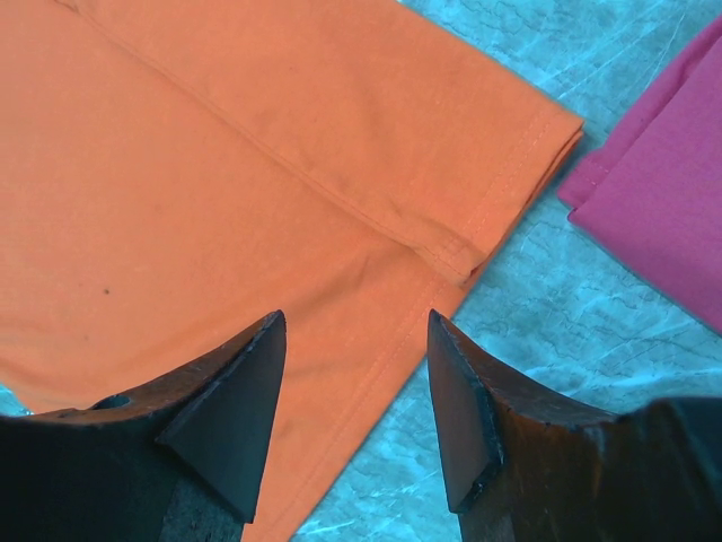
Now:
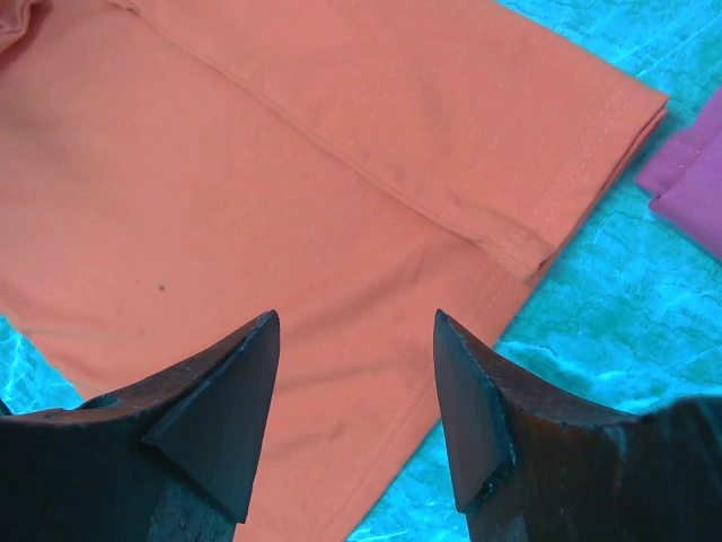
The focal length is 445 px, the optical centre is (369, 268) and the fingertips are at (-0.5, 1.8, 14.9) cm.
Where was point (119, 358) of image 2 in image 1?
[61, 364]
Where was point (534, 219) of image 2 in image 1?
[467, 228]
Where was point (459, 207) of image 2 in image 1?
[399, 216]
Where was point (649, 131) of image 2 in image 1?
[568, 150]
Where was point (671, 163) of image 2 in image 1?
[585, 179]
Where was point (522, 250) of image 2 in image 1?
[456, 257]
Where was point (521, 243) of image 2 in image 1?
[455, 251]
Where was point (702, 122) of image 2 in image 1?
[610, 144]
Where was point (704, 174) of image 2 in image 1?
[611, 191]
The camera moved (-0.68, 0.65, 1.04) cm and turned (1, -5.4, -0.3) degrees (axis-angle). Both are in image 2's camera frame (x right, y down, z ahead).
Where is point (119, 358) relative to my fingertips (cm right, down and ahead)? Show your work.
In image 1: (61, 364)
Lens distortion: small
Corrected for the turn = (61, 364) rotated by (-1, 5.4, 0.3) degrees = (118, 365)
Disparity in y = 365 - 358 = 7 px, too small to triangulate
Estimated depth ≈ 31.0 cm
Right of the camera ≈ -17.7 cm
Down from the camera ≈ 6.3 cm
Offset = (right, down, depth) - fingertips = (-17.7, 6.3, 31.0) - (-0.5, 1.8, 14.9) = (-17.2, 4.5, 16.1) cm
Between the fingers? no
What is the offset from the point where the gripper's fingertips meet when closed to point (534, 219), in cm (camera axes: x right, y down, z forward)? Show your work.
In image 1: (467, 228)
Lens distortion: small
Corrected for the turn = (467, 228) rotated by (-1, 5.4, 0.3) degrees = (512, 236)
Disparity in x = 512 - 534 = -22 px
Pixels from centre = 512 - 369 = 143 px
Depth = (focal length × move right - pixels from centre × move ahead) / disparity = (445 × (-0.68) - 143 × 1.04) / (-22) = (-302.6 - 148.72) / (-22) = -451.32 / (-22) = 20.5 cm
Right of the camera = (x - centre x) × depth / focal length = (534 - 369) × 20.5 / 445 = 7.6 cm
Down from the camera = (y - centre y) × depth / focal length = (219 - 268) × 20.5 / 445 = -2.3 cm
Offset = (right, down, depth) - fingertips = (7.6, -2.3, 20.5) - (-0.5, 1.8, 14.9) = (8.1, -4.1, 5.6) cm
Between the fingers? no
